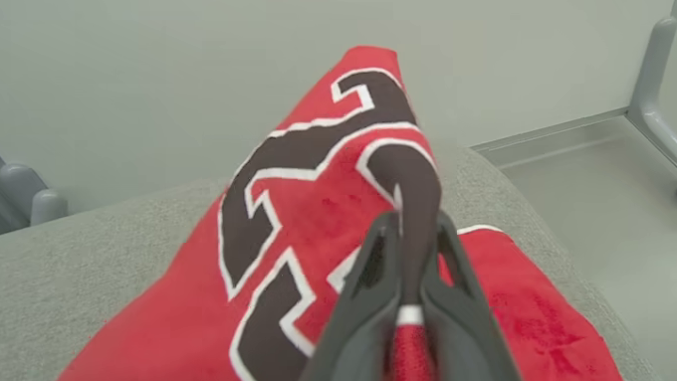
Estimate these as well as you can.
Is pixel column 125, row 255 or pixel column 312, row 57 the nearer one? Tell me briefly.
=> Pixel column 125, row 255, by the look of it.
Which one's further back, pixel column 480, row 97 or pixel column 47, row 80? Answer in a sentence.
=> Pixel column 480, row 97 is the more distant one.
depth of pixel column 228, row 27
Report lengths in meters. A rough figure will do. Tell me briefly.
=> Maybe 0.60 metres.
Find the distance between pixel column 75, row 33 and the camera. Report lengths in meters. A rough figure will do. Tell me briefly.
=> About 0.57 metres.
What's the depth of pixel column 546, row 84 in this frame, in meters? A rough figure will do. Tell me briefly.
=> 0.75 metres or so.
Pixel column 47, row 80 from pixel column 480, row 97, distance, in meters? A rough figure will do. Answer in a sentence.
=> I'd say 0.58 metres.
